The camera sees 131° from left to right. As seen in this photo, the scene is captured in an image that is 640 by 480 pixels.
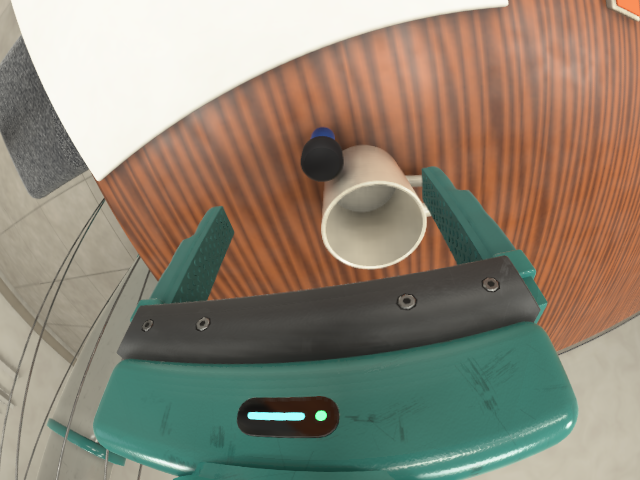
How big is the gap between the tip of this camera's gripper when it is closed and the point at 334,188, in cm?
5.6

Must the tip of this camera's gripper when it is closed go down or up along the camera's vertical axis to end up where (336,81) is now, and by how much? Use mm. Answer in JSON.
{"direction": "up", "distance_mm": 117}

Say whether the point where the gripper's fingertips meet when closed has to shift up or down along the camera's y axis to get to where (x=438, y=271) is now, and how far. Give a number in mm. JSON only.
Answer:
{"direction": "down", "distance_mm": 29}

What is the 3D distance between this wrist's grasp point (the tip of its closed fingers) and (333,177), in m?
0.06

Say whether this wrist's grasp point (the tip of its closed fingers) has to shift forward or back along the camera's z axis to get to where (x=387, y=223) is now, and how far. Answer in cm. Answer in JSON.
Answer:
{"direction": "forward", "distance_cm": 11.1}

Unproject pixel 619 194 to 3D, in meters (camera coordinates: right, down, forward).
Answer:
(0.475, -0.072, 0.256)

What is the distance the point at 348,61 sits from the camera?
206mm

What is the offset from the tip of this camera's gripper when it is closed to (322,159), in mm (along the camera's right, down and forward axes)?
(1, -36, 43)

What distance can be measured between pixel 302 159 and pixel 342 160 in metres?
0.03

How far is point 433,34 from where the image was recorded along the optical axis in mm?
184

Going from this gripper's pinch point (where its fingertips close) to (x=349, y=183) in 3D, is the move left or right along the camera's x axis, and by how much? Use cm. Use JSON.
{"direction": "right", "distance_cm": 2.0}

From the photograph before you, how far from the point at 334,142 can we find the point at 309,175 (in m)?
0.03

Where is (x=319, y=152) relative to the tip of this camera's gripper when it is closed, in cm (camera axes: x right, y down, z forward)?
(-0.1, -4.0, 4.0)

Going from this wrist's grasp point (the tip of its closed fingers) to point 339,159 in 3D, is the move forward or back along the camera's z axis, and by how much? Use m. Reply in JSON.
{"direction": "forward", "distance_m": 0.044}

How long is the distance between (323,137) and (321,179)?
32mm

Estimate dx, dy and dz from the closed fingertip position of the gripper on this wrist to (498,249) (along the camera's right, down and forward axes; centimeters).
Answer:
(5.8, 2.4, -7.2)

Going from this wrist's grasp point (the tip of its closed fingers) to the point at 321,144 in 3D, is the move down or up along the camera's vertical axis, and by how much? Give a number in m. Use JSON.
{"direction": "up", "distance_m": 0.046}

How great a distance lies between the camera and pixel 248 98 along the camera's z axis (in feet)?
0.74

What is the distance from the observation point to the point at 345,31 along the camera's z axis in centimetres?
18.0

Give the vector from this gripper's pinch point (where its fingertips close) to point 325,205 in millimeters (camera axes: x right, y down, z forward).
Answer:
(3, -4, 55)
